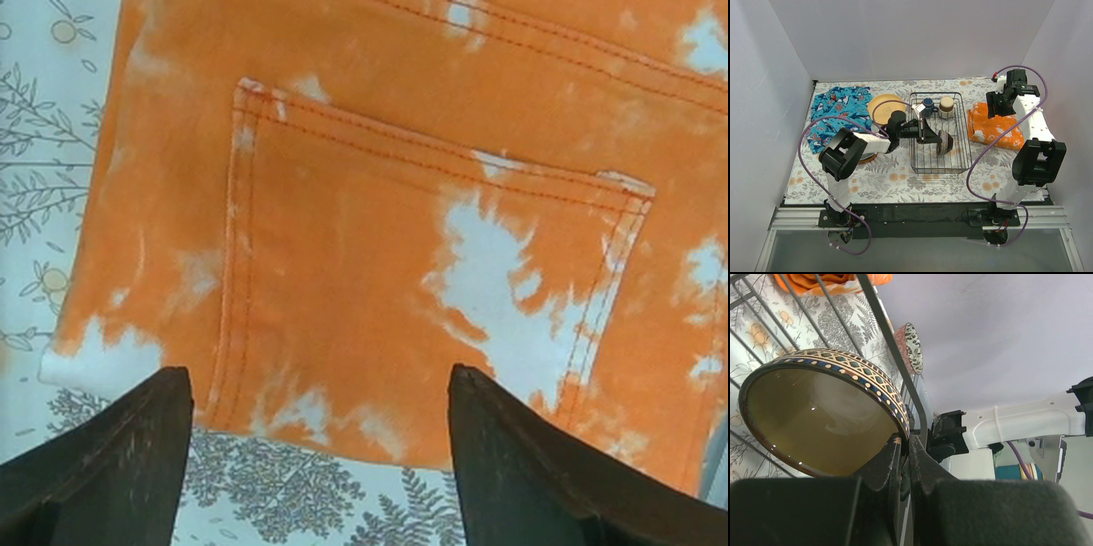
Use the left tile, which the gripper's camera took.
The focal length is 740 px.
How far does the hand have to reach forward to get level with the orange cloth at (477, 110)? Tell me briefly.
About 122 millimetres, forward only.
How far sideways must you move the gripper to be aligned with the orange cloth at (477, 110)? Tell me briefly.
From here, 52 millimetres right.
